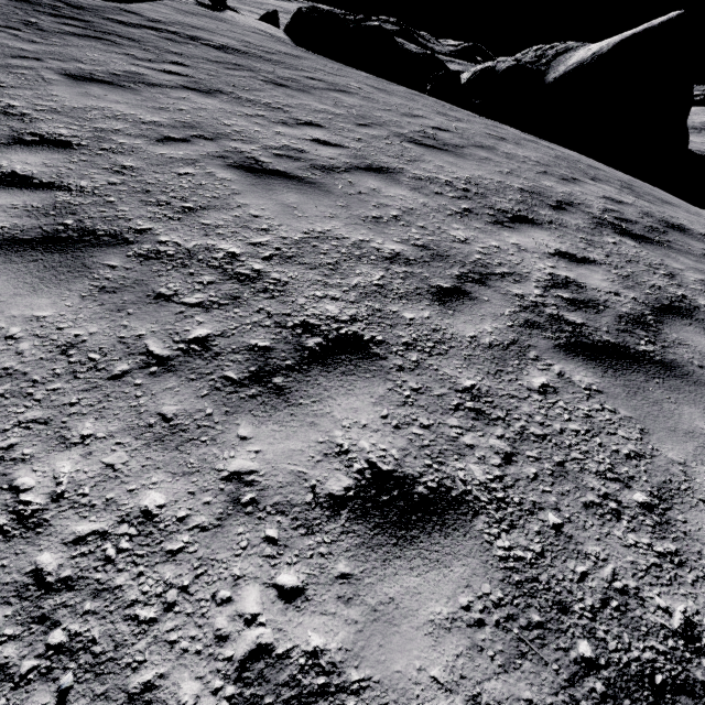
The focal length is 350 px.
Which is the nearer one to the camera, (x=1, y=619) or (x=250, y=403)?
(x=1, y=619)

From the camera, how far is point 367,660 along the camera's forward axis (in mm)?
1244

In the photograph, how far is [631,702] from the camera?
1.30 metres

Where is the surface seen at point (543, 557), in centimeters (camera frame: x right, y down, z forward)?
(88, 94, 162)

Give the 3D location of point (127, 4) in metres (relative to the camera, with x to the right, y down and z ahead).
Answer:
(-7.90, -12.19, 12.37)

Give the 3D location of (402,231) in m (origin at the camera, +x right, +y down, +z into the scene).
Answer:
(0.55, -1.32, 3.86)

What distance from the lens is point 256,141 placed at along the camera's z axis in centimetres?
510

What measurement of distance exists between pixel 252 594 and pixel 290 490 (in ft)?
1.36

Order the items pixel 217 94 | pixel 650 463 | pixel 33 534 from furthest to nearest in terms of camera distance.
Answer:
pixel 217 94, pixel 650 463, pixel 33 534

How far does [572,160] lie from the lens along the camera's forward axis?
392 inches

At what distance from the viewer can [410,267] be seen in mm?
3334

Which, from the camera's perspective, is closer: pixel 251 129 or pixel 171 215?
pixel 171 215

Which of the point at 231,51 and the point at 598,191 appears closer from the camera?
the point at 598,191

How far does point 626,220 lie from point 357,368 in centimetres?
662

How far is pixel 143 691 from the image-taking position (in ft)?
3.58

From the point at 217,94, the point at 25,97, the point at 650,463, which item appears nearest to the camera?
the point at 650,463

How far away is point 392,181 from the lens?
198 inches

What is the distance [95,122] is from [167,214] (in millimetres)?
2593

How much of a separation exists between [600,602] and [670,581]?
433 millimetres

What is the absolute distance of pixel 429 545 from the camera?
1562mm

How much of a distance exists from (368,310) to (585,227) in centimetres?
465

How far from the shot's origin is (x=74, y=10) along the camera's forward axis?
10000mm

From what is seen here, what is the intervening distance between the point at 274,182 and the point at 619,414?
4073 millimetres
